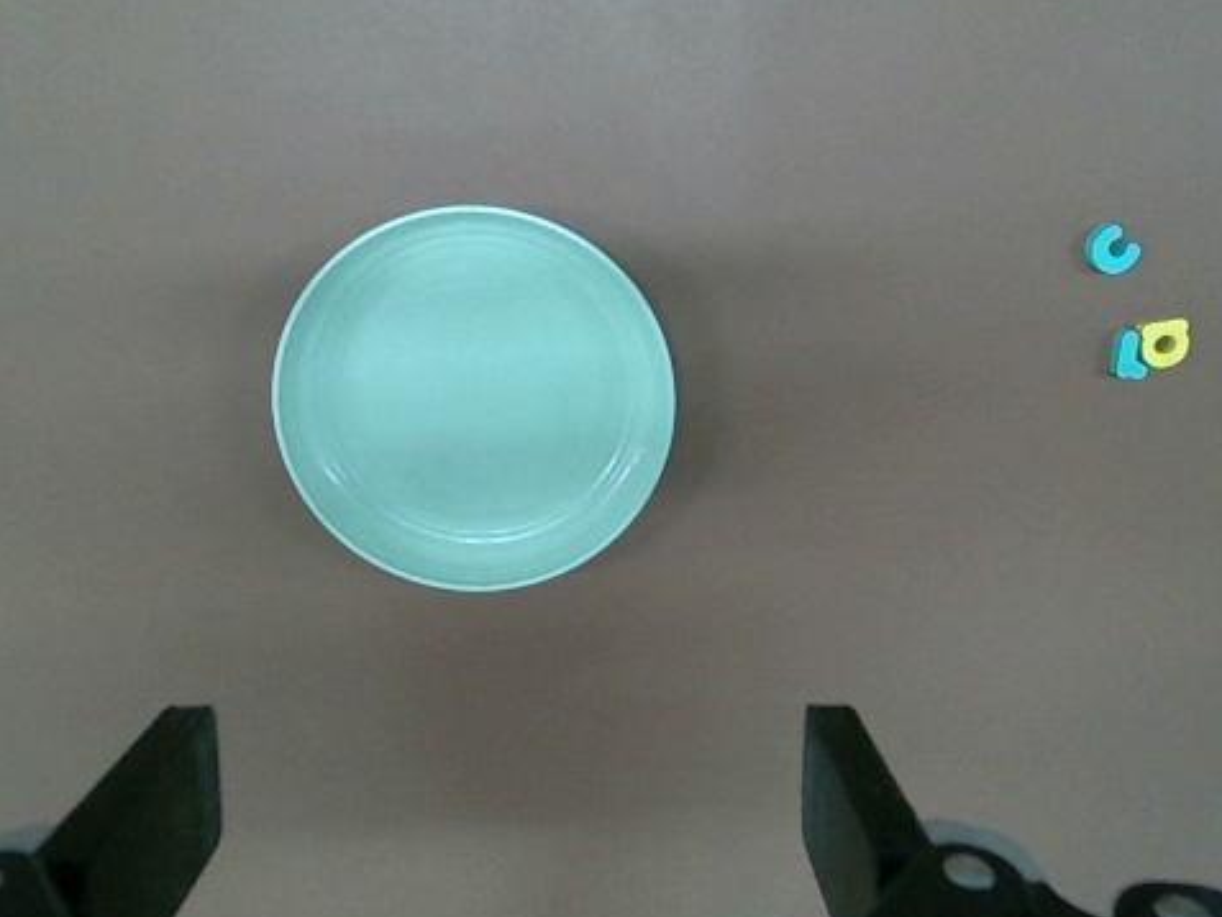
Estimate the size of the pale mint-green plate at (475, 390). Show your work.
True span ≈ 19.8 cm
Edge pixels: (294, 308), (654, 488)
Span in pixels = sqrt((654 - 294)^2 + (488 - 308)^2) = 402 px
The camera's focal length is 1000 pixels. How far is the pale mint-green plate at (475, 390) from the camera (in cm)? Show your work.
Depth = focal length * true span / span in pixels = 1000 * 19.8 / 402 = 49.3 cm
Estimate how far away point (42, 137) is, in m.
0.48
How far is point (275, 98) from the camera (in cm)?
47.6
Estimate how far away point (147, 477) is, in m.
0.52
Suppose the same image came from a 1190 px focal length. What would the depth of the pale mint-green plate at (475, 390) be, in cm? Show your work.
Depth = focal length * true span / span in pixels = 1190 * 19.8 / 402 = 58.6 cm
